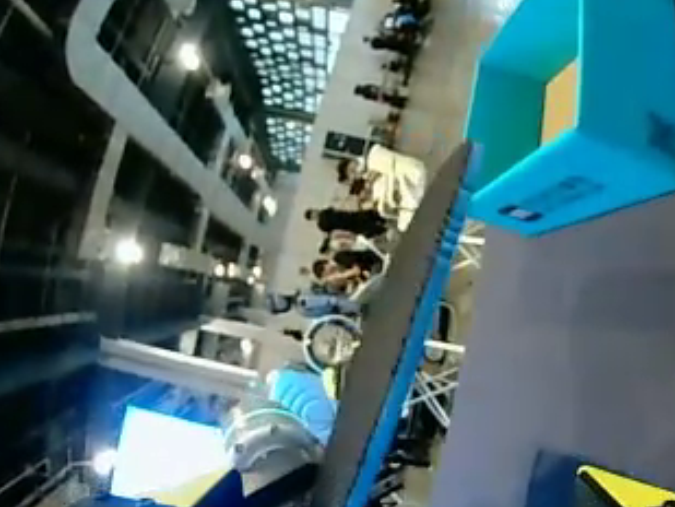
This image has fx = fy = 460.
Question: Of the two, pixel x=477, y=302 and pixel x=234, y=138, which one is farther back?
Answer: pixel x=234, y=138

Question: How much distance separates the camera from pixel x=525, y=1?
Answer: approximately 53 centimetres

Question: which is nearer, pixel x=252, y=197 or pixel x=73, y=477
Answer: pixel x=73, y=477

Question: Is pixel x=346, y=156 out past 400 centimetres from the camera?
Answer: yes

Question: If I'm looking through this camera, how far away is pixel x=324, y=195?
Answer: approximately 755 centimetres

